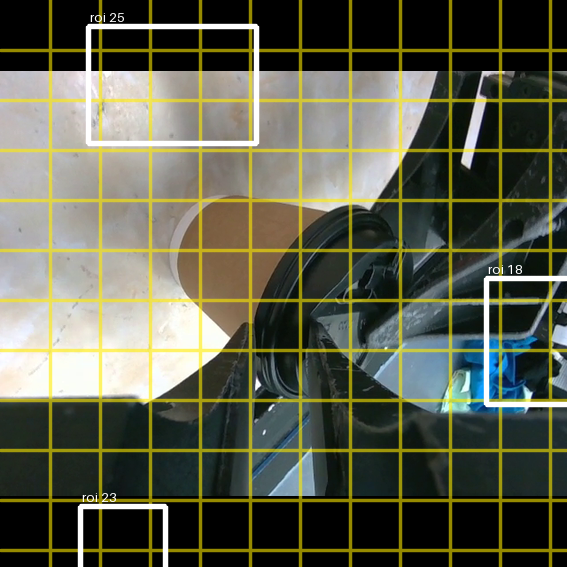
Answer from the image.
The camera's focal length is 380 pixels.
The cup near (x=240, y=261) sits 16.0 cm from the camera.
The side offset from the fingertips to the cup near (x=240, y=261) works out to 1.7 cm left.
